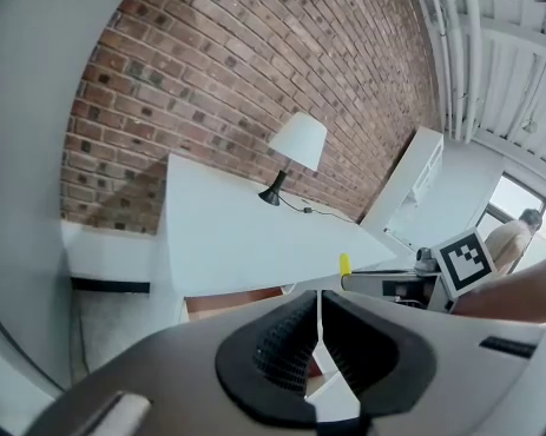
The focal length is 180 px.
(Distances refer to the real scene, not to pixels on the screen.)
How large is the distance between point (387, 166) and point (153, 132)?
1.85 metres

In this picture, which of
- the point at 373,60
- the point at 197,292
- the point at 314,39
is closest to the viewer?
the point at 197,292

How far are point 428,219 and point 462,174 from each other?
3.009ft

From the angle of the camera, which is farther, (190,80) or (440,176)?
(440,176)

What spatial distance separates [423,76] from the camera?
976 mm

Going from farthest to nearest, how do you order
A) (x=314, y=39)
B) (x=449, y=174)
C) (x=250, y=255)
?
(x=449, y=174), (x=314, y=39), (x=250, y=255)

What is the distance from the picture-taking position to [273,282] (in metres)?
0.34

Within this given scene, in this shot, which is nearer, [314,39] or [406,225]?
[314,39]

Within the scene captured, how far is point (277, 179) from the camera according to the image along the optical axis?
2.357 feet

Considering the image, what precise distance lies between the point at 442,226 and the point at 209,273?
10.004 ft

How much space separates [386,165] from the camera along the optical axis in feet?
4.87

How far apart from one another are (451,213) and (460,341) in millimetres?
3103

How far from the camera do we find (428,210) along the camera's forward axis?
2.06 meters

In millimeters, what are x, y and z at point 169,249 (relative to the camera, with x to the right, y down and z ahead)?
(-171, 52, 286)

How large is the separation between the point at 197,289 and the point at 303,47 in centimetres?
94.3

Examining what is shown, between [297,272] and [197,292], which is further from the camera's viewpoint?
[297,272]

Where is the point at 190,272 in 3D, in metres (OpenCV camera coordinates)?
(-0.128, 0.083, 0.269)

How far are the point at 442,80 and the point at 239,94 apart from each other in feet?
7.19

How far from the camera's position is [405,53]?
76.6 centimetres

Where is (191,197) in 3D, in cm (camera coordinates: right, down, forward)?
(-21.7, -5.2, 47.0)

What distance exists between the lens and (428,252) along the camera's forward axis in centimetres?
17.8

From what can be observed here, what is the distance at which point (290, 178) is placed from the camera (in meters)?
1.02

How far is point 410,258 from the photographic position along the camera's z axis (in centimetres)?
140.7
